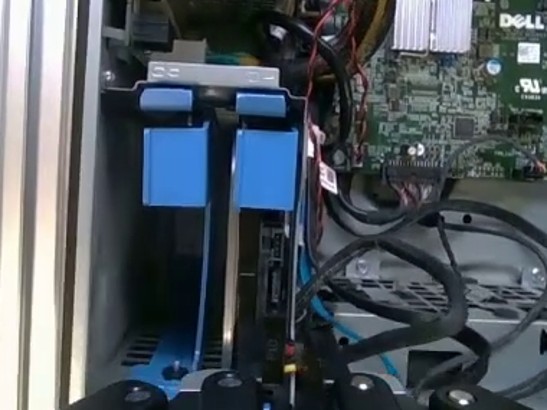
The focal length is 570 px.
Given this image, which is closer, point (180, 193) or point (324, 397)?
point (324, 397)

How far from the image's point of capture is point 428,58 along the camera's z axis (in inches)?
12.94

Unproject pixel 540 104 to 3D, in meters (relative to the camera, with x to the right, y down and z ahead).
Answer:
(0.154, -0.059, 0.336)

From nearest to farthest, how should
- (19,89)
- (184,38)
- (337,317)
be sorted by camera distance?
(337,317)
(184,38)
(19,89)

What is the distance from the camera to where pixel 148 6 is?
0.21 meters

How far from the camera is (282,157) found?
0.19m

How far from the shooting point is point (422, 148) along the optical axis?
33.2cm

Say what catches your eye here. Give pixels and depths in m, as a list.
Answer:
- blue-framed disk (267, 174): 0.191 m

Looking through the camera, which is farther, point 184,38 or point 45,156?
point 45,156

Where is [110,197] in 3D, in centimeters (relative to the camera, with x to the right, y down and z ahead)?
(-5.9, -0.3, 20.4)

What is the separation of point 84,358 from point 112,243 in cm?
5.3

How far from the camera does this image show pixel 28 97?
0.33m

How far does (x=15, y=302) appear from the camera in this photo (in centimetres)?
33.7

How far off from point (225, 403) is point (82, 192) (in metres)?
0.10

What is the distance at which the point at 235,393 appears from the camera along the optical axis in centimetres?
10.7

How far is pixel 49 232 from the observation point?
338mm

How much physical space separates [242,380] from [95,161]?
0.09 m
